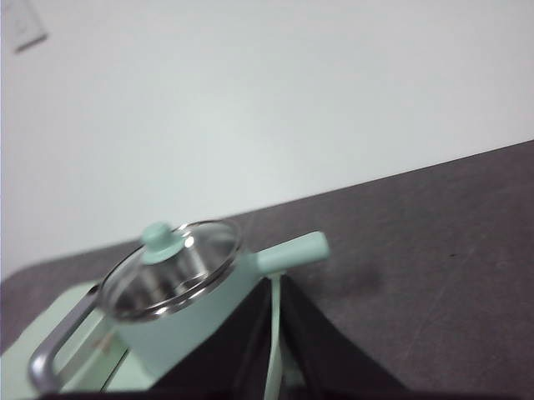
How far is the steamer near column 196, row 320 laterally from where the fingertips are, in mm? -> left: 70 mm
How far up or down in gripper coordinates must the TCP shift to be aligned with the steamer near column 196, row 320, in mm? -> down: 152 mm
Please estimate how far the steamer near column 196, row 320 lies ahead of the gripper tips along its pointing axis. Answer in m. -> ~0.172 m
